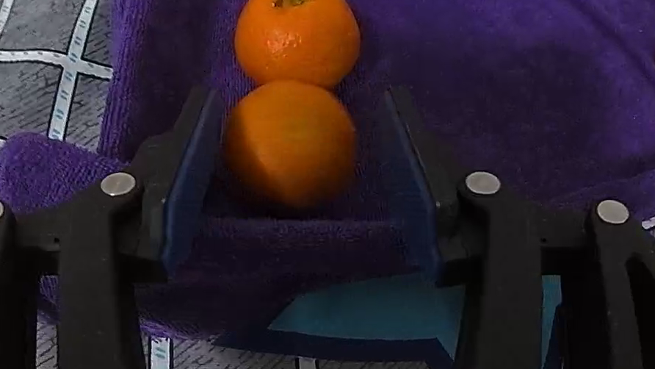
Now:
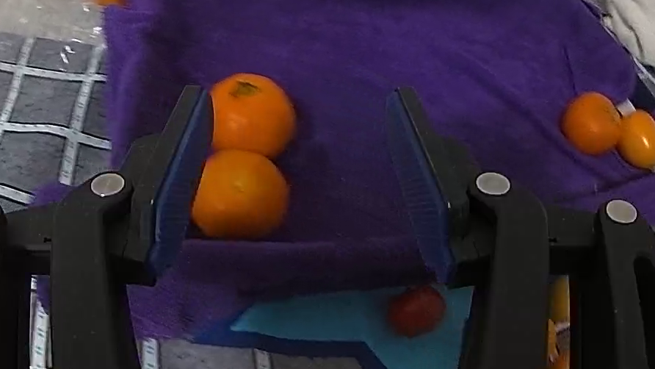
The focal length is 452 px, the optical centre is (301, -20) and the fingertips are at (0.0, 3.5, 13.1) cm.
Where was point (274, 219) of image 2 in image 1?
[339, 172]
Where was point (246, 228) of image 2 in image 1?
[304, 187]
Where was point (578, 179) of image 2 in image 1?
out of view
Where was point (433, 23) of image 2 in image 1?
out of view
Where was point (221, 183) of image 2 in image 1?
[267, 131]
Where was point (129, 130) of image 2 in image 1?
[138, 56]
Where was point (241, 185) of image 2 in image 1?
[294, 131]
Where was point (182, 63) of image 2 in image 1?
out of view
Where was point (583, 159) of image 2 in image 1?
out of view
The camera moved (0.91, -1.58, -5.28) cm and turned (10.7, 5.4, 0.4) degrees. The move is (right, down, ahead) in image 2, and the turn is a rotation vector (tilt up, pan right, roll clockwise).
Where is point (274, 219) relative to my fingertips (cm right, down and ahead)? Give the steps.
In image 1: (339, 172)
Lens distortion: too large to triangulate
Depth by eye: about 16.1 cm
Right of the camera: about -1.0 cm
Down from the camera: about 9.5 cm
Offset = (right, down, depth) - fingertips = (-1.0, 9.5, 16.1) - (0.0, 3.5, 13.1) = (-1.0, 6.0, 3.0) cm
Between the fingers? no
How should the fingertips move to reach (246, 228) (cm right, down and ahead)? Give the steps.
In image 1: (304, 187)
Lens distortion: too large to triangulate
Depth by eye: about 15.3 cm
Right of the camera: about -2.1 cm
Down from the camera: about 9.5 cm
Offset = (right, down, depth) - fingertips = (-2.1, 9.5, 15.3) - (0.0, 3.5, 13.1) = (-2.1, 6.0, 2.2) cm
Between the fingers? no
